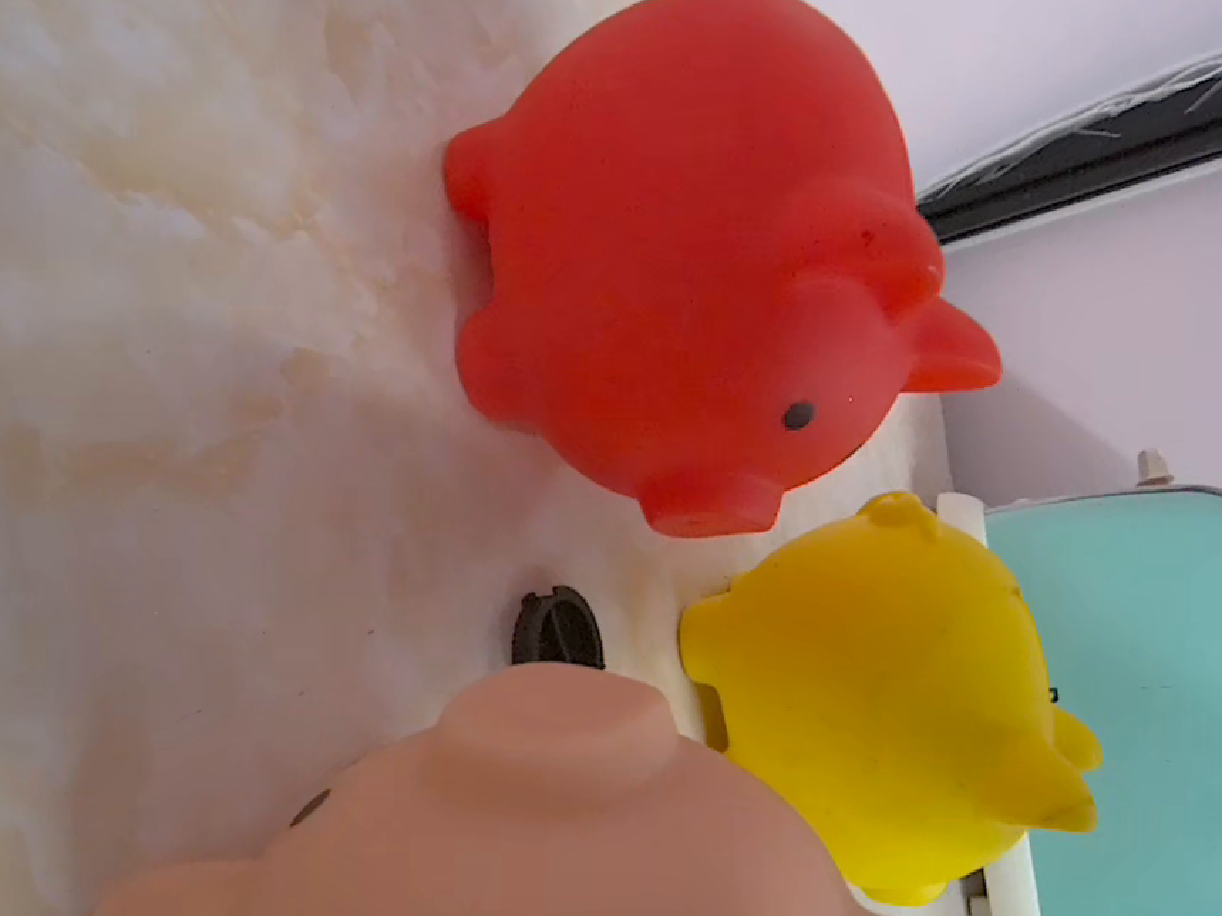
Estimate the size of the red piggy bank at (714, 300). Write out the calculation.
True span ≈ 10.8 cm
Edges: (556, 58), (825, 471)
Span in the image = sqrt((825 - 556)^2 + (471 - 58)^2) = 493 px
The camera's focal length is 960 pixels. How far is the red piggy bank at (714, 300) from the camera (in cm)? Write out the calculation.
Distance = focal length * true span / span in the image = 960 * 10.8 / 493 = 21.0 cm
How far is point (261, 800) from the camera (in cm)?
17.5
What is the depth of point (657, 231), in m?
0.200
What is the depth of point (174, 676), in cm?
16.4
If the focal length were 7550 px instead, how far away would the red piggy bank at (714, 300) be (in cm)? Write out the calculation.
Distance = focal length * true span / span in the image = 7550 * 10.8 / 493 = 165.4 cm
